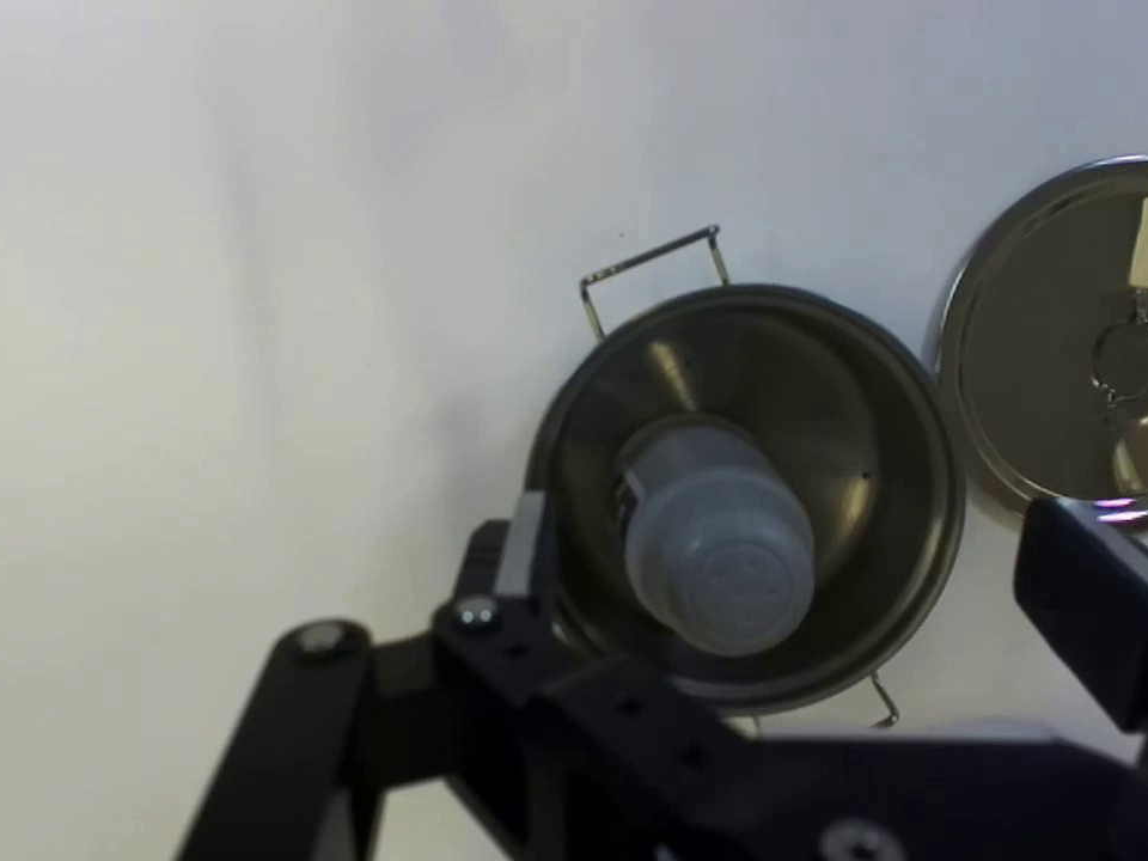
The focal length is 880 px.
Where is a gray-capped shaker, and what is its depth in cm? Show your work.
Position in the image: (719, 538)
Edges: (624, 541), (814, 536)
Size in pixels = sqrt((814 - 624)^2 + (541 - 536)^2) = 190 px
Real size: about 3.6 cm
Depth = focal length * real size / size in pixels = 880 * 3.6 / 190 = 16.7 cm
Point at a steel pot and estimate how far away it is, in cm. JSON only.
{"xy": [896, 432], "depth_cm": 21.1}
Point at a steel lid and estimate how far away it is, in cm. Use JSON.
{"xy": [1049, 395], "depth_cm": 23.0}
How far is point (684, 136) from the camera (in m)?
0.217
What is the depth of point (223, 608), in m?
0.236
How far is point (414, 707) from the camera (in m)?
0.110
